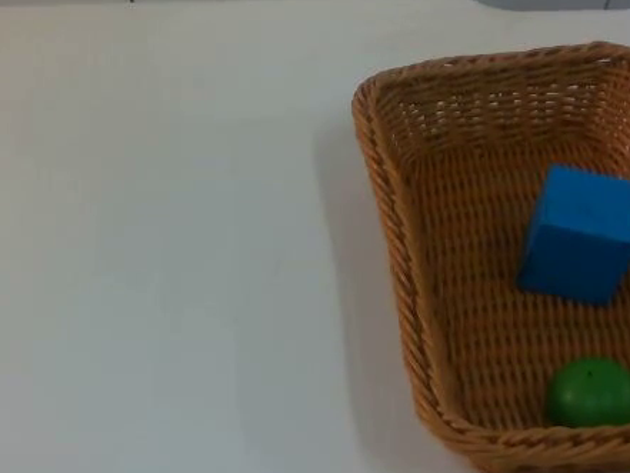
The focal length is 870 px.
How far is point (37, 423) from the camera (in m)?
0.477
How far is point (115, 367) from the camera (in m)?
0.498
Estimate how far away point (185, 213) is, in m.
0.575
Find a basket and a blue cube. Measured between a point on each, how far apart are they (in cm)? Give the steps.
Basket: at (386, 217), depth ≈ 48.3 cm
Blue cube: at (582, 236), depth ≈ 45.9 cm
Difference across the image ≈ 9.7 cm
Depth difference = 48.3 - 45.9 = 2.4 cm
Distance = √(difference across the image² + depth difference²) = √(9.7² + 2.4²) = 10.0 cm
